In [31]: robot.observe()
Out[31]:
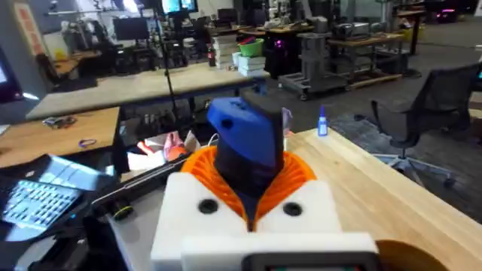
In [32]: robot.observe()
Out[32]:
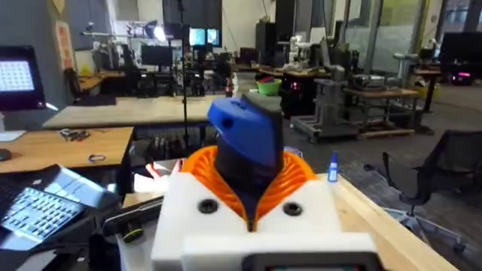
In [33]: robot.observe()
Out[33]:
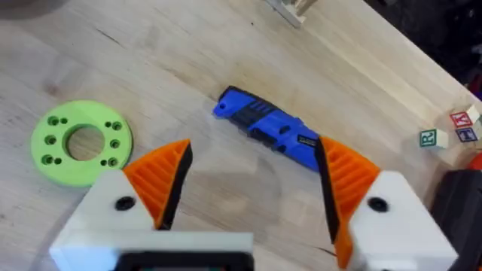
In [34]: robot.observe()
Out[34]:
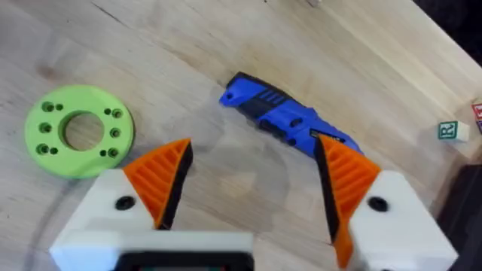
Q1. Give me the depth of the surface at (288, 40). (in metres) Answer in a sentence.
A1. By my estimate, the surface at (288, 40) is 0.37 meters from the camera.

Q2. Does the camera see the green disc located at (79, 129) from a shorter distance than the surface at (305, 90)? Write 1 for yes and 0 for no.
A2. 1

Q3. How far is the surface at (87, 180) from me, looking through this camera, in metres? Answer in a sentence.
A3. Looking through the camera, the surface at (87, 180) is about 0.27 meters away.

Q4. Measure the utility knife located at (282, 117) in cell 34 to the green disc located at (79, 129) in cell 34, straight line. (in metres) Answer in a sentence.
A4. The real-world distance between the utility knife located at (282, 117) in cell 34 and the green disc located at (79, 129) in cell 34 is approximately 0.21 meters.

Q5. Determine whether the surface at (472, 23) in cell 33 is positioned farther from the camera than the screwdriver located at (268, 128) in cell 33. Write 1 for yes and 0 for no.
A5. 1

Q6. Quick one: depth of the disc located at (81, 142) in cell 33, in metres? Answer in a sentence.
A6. From where the picture was taken, the disc located at (81, 142) in cell 33 is about 0.29 meters away.

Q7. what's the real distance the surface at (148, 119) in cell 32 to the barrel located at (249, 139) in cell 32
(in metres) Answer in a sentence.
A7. From the surface at (148, 119) in cell 32 to the barrel located at (249, 139) in cell 32 it is 2.12 meters.

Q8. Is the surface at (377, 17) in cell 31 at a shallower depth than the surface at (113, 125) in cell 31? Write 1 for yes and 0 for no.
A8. 0

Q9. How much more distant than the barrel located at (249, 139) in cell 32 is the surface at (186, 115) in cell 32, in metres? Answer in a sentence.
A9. Compared with the barrel located at (249, 139) in cell 32, the surface at (186, 115) in cell 32 is farther from the lens by 2.08 meters.

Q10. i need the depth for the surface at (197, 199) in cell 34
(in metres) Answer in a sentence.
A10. The estimated depth of the surface at (197, 199) in cell 34 from the camera is 0.31 meters.

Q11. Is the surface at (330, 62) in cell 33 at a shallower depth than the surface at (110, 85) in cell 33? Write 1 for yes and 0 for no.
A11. 0

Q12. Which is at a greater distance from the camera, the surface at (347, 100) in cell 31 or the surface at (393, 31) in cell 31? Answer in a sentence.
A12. Between the surface at (347, 100) in cell 31 and the surface at (393, 31) in cell 31, the greater distance from the camera belongs to the surface at (393, 31) in cell 31.

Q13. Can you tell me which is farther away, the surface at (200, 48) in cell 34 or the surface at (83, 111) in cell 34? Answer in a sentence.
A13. For the surface at (200, 48) in cell 34 versus the surface at (83, 111) in cell 34, the deeper object is the surface at (200, 48) in cell 34.

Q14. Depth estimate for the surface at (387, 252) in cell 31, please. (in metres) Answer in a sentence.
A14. Relative to the camera, the surface at (387, 252) in cell 31 sits at a depth of 0.46 meters.

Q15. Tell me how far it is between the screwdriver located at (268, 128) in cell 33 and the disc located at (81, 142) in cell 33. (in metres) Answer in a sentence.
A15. The 3D distance between the screwdriver located at (268, 128) in cell 33 and the disc located at (81, 142) in cell 33 comes to 0.21 meters.

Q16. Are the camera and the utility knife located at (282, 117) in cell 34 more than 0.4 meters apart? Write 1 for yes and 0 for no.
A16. 0

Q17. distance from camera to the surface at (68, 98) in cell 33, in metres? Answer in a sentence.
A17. The z-distance from the camera to the surface at (68, 98) in cell 33 is 0.30 meters.

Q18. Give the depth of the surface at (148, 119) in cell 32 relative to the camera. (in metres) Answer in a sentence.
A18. The surface at (148, 119) in cell 32 has a depth from the camera of 2.13 meters.

